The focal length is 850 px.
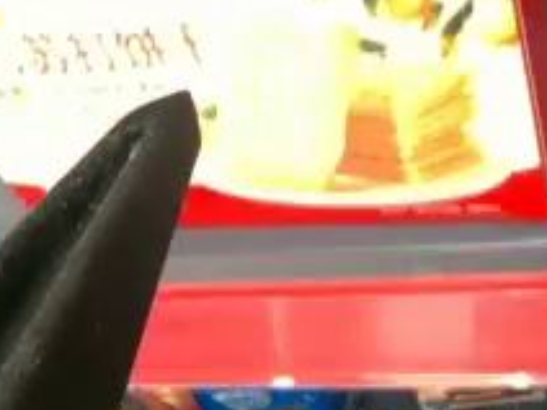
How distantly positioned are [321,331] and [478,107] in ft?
0.32

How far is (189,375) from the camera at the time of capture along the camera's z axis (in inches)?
12.58

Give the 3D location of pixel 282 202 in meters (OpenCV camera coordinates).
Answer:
(0.004, -0.001, 0.292)

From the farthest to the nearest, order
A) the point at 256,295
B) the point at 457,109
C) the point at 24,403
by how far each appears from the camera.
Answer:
the point at 256,295 → the point at 457,109 → the point at 24,403

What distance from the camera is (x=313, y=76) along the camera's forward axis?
0.25 meters

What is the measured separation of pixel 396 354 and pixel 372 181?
0.198ft

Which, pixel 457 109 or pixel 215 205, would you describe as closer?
pixel 457 109

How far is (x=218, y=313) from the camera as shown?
0.30 meters

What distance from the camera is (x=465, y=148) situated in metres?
0.25

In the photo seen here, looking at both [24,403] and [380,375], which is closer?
[24,403]

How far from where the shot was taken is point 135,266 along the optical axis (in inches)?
4.34

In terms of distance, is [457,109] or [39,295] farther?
[457,109]

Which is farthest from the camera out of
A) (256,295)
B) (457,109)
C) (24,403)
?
(256,295)

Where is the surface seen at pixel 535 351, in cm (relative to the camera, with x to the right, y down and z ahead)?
(8.5, 4.8, 26.6)

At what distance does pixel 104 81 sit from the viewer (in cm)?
27.4

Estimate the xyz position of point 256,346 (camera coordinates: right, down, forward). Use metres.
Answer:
(-0.004, 0.049, 0.304)

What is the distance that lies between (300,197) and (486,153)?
6.7 cm

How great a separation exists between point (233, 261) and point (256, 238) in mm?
11

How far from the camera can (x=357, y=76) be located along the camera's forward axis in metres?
0.24

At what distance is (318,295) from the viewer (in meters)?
0.29

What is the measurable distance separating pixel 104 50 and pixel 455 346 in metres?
0.14

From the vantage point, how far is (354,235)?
289 millimetres
